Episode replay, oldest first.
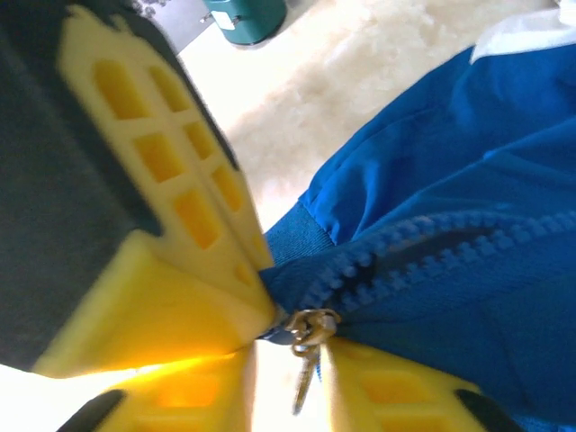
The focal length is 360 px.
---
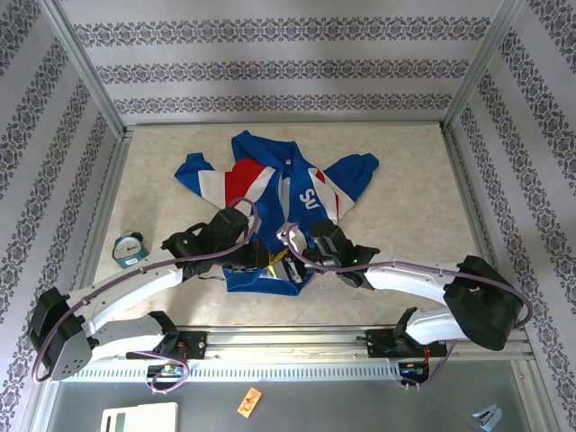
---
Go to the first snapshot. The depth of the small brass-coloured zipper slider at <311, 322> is 3.2 inches.
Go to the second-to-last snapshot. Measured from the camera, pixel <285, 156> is 11.7 inches away.
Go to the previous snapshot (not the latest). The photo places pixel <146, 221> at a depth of 1.9 inches.
